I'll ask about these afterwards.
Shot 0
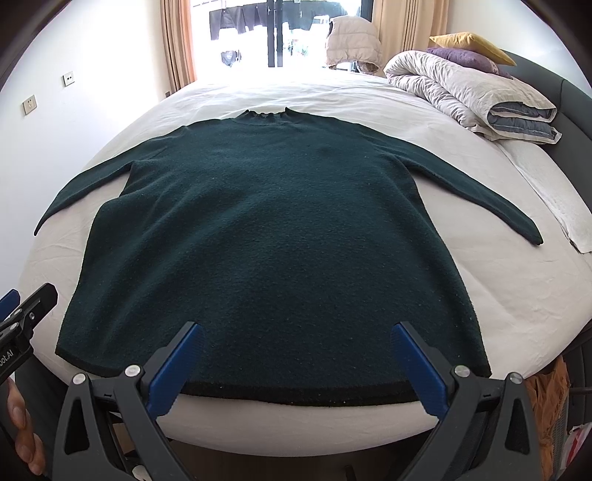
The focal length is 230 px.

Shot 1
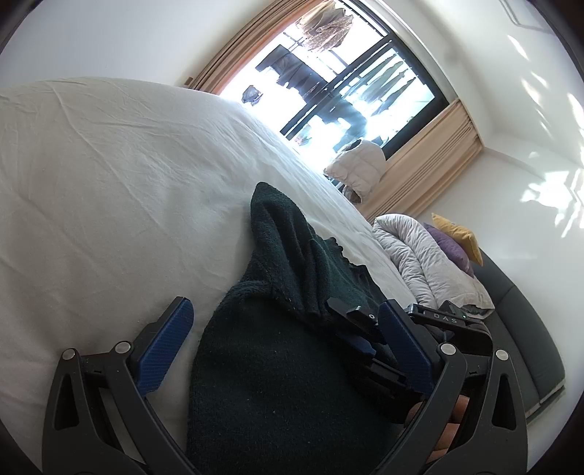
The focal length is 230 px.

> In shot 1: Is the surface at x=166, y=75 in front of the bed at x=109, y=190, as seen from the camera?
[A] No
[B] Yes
A
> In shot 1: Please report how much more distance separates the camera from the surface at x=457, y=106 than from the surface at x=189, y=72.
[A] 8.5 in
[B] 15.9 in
A
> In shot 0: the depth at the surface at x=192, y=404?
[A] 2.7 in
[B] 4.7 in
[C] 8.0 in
B
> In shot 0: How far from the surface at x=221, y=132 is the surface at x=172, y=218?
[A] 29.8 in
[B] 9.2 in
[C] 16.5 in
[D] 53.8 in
B
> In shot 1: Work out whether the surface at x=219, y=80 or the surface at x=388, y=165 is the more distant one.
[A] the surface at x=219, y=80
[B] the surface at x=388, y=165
B
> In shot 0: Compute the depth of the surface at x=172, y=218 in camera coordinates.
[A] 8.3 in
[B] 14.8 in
A
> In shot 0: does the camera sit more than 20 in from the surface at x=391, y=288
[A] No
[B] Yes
A
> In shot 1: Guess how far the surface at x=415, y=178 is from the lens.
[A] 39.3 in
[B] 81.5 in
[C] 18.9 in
B
